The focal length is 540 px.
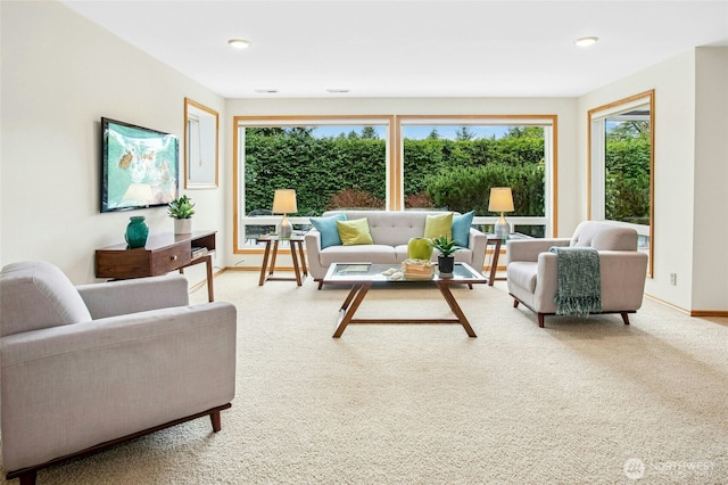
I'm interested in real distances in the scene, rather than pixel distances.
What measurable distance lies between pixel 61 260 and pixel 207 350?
183 centimetres

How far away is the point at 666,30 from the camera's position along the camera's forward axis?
13.4 feet

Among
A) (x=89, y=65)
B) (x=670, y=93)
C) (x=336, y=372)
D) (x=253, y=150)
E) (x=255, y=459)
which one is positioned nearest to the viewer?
(x=255, y=459)

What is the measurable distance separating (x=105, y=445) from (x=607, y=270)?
12.0ft

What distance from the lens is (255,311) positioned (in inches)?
192

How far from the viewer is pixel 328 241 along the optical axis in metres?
6.26

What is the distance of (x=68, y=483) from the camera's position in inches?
78.1

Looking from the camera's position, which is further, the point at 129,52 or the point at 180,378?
the point at 129,52

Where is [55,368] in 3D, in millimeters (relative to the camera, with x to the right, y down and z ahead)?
(-1097, 446, 1909)

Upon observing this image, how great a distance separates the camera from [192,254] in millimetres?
4711

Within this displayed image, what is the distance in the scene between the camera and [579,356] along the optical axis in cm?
350

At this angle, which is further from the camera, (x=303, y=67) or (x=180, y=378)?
(x=303, y=67)

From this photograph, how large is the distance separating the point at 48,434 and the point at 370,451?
1207mm

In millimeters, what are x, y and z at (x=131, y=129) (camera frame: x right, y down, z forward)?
(-1878, -914, 4340)

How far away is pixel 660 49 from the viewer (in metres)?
4.65

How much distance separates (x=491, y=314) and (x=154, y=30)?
3.57m

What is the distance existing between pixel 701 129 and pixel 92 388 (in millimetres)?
4928

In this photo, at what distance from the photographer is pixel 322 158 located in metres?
7.43

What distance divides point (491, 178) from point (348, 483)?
19.5 ft

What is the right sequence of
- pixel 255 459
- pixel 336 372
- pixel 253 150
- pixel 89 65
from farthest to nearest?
1. pixel 253 150
2. pixel 89 65
3. pixel 336 372
4. pixel 255 459

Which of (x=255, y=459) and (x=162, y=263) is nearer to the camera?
(x=255, y=459)

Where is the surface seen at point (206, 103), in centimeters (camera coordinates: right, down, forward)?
(-188, -166, 641)

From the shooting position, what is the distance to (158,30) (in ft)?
13.4
